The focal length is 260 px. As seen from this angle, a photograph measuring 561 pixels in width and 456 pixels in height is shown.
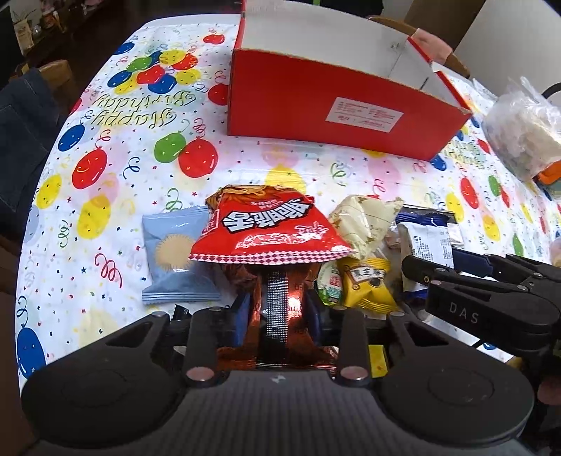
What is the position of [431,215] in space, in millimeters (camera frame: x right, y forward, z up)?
(155, 232, 18)

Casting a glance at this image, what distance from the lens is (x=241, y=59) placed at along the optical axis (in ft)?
0.599

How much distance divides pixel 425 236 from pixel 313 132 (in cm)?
16.1

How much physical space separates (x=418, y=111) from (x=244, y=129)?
0.192 metres

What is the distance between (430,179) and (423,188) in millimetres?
26

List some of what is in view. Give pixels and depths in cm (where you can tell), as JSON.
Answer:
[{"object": "light blue packet", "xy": [175, 252], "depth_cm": 19.5}, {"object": "shiny brown-red foil packet", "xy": [277, 315], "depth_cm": 13.8}, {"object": "yellow packet", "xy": [366, 284], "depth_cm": 20.6}, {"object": "red chip bag", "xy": [270, 228], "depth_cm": 16.0}, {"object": "open red box", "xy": [336, 94], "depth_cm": 22.1}, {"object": "dark jacket", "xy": [17, 140]}]

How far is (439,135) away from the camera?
0.268m

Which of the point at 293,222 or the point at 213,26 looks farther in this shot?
the point at 213,26

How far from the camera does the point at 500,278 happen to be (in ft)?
0.517

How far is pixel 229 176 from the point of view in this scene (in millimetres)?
251

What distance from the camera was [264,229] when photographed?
15.9 centimetres

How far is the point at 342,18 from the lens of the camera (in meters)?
0.298

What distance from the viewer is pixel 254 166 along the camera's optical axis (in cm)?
26.2

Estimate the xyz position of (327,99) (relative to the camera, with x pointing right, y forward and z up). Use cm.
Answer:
(4.8, 22.8, 13.0)

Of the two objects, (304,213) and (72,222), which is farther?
(72,222)

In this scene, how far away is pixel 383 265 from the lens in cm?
22.0

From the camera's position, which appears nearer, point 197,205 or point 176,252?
point 176,252

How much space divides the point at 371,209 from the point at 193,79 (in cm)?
29.8
